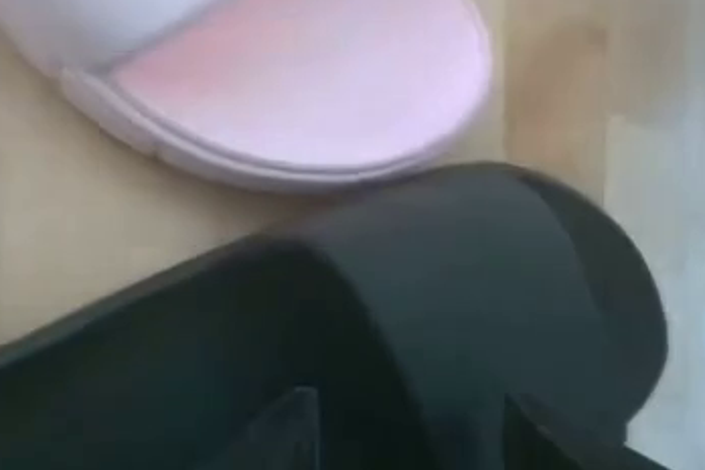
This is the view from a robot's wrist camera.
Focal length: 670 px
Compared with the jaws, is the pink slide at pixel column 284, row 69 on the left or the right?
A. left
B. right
A
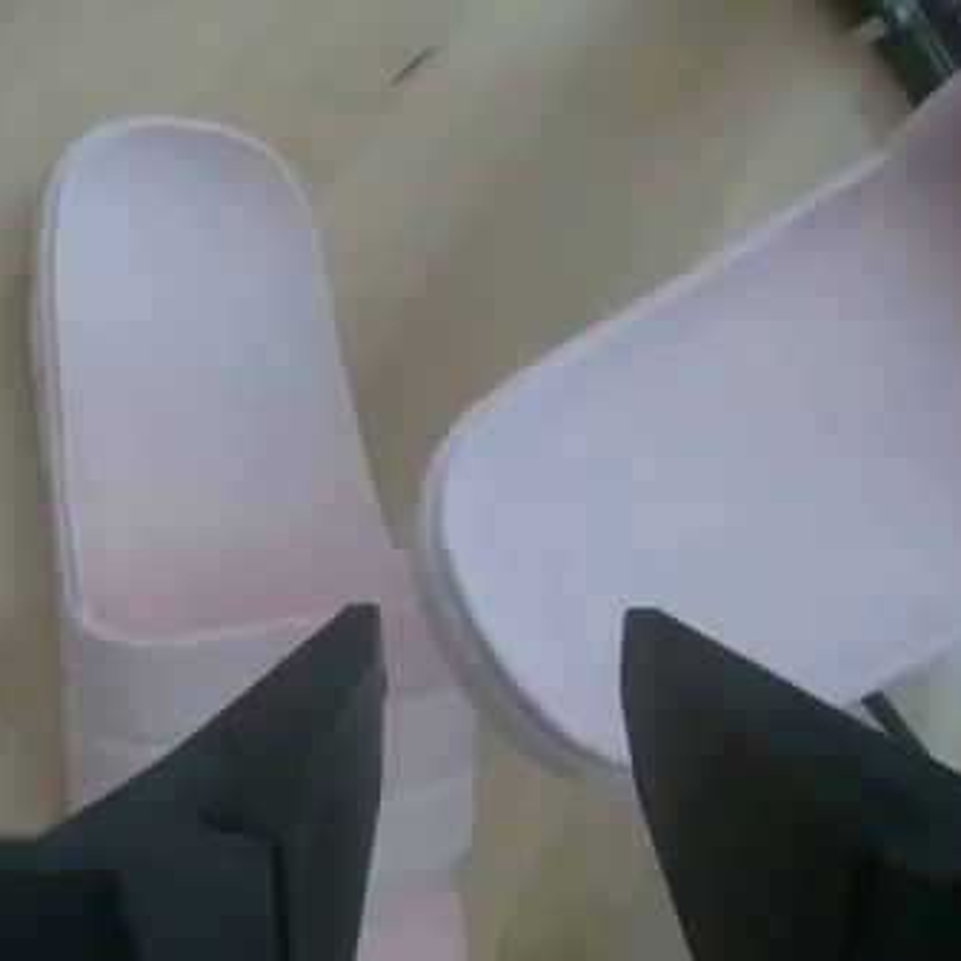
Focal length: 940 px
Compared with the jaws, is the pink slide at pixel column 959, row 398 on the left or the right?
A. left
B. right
B
